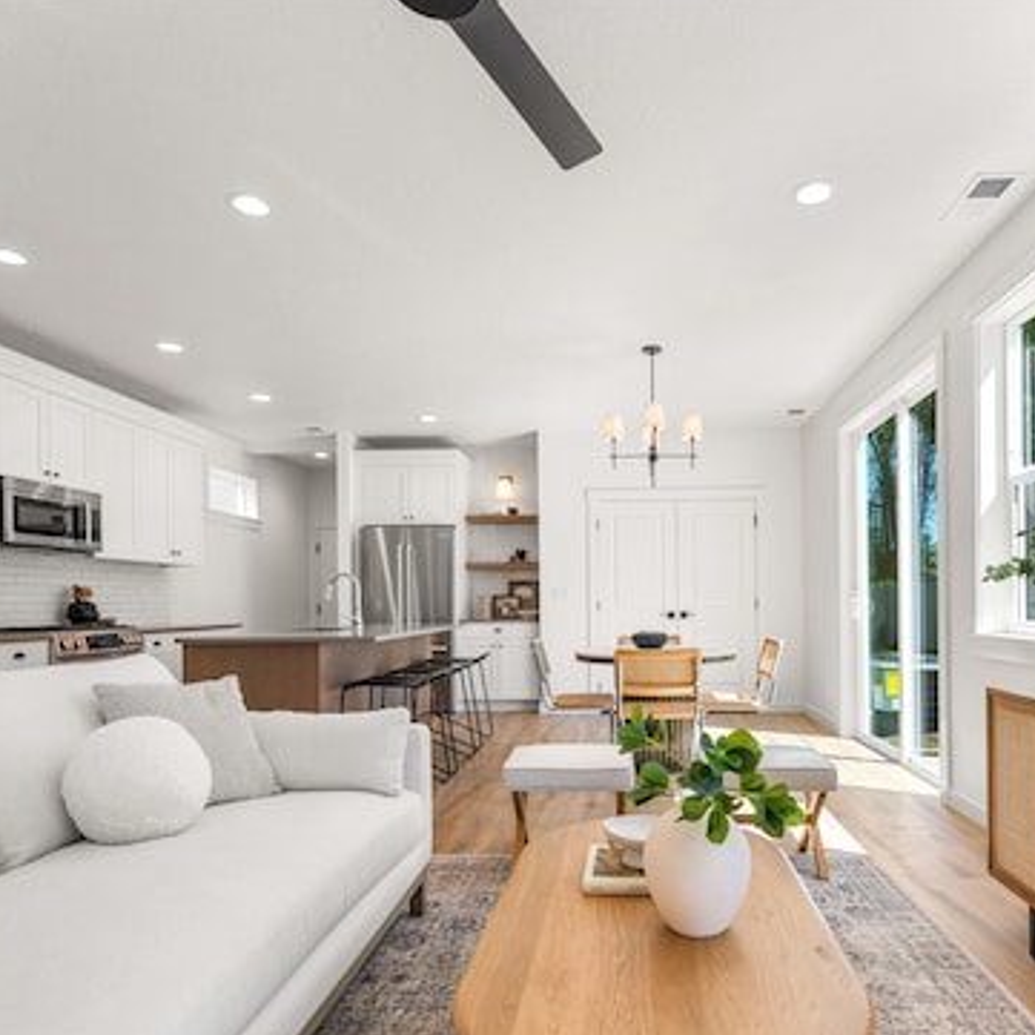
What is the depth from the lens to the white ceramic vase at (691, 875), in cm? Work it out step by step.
Edges: (702, 819), (702, 939)
Physical size across the line of sight ≈ 21.4 cm
Size in pixels = 939 − 819 = 120 px
Focal length ≈ 730 px
Depth = focal length × physical size ÷ size in pixels = 730 × 21.4 ÷ 120 = 130.2 cm
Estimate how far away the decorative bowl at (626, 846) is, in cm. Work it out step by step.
Edges: (635, 813), (635, 871)
Physical size across the line of sight ≈ 12.7 cm
Size in pixels = 871 − 813 = 58 px
Depth = focal length × physical size ÷ size in pixels = 730 × 12.7 ÷ 58 = 159.8 cm
